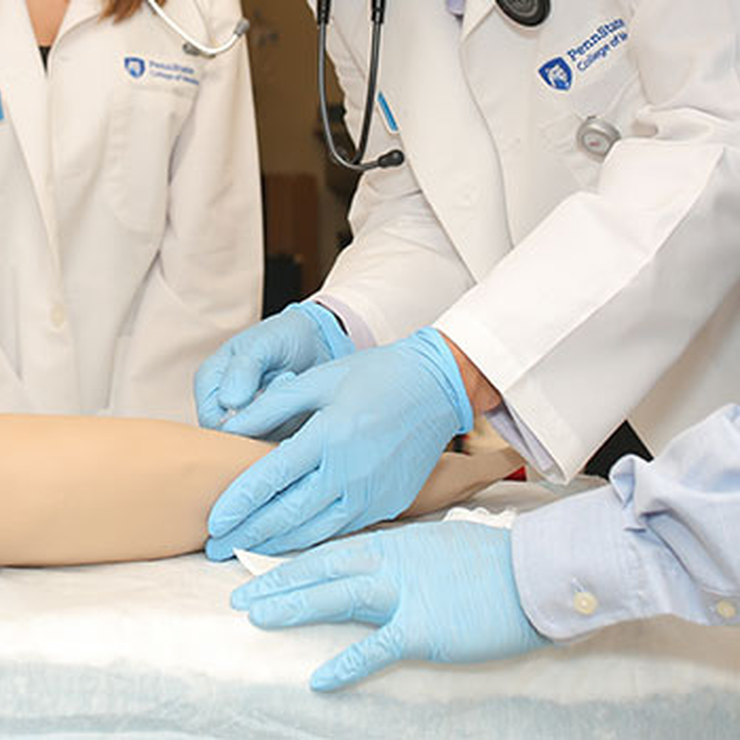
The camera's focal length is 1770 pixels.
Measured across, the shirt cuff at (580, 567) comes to 8 centimetres.
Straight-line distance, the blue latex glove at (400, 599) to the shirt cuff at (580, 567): 11 centimetres.
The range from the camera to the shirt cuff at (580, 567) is 107 centimetres.
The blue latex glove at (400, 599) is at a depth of 109 centimetres.
